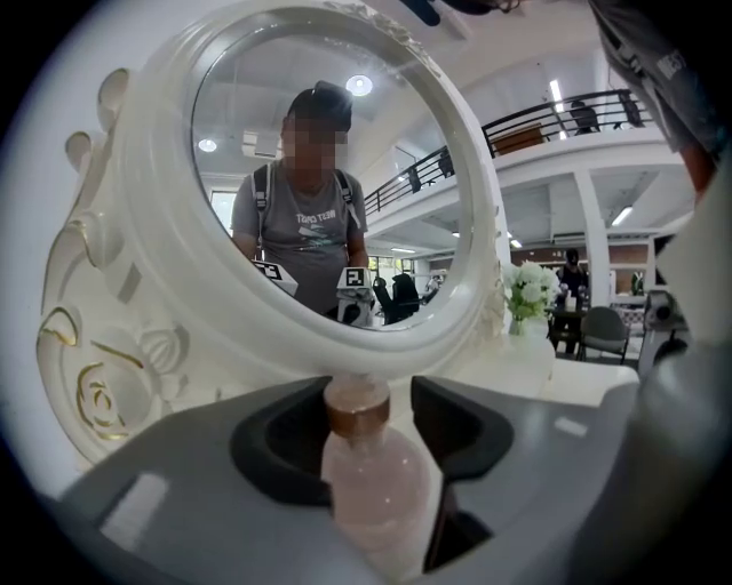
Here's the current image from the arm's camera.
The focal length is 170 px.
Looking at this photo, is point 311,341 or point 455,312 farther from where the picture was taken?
Point 455,312.
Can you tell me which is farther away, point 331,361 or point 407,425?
Point 407,425.
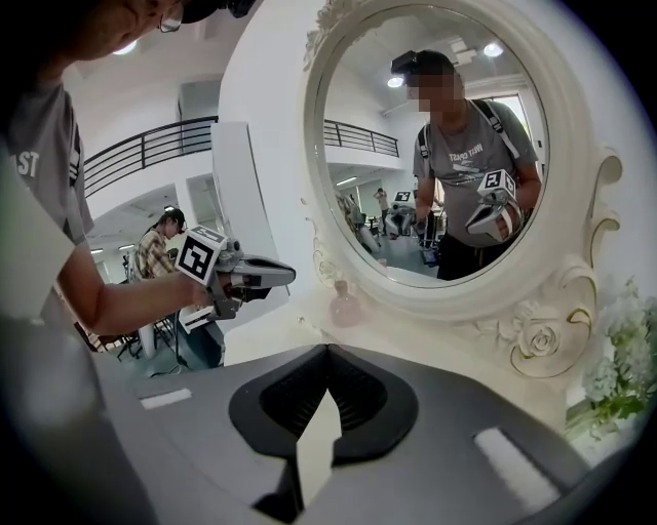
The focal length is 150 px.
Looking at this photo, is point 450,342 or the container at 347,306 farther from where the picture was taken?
The container at 347,306.
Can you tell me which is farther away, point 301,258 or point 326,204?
Point 301,258.
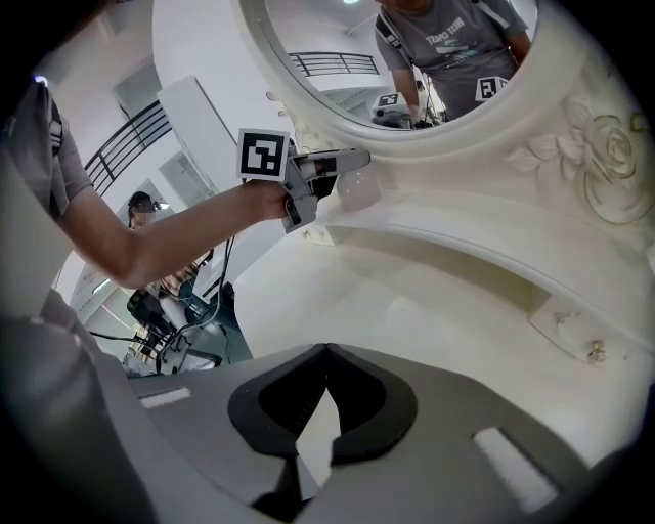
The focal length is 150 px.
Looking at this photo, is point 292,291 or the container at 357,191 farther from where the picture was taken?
Point 292,291.
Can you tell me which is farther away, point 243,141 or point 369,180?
Point 369,180.
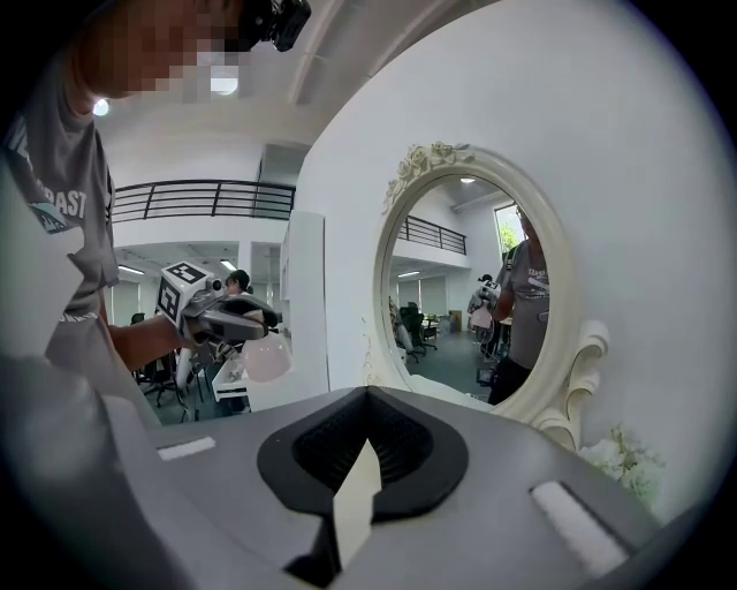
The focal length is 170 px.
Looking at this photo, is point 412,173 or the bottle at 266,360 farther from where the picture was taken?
Point 412,173.
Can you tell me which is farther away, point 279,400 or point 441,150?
Point 279,400.
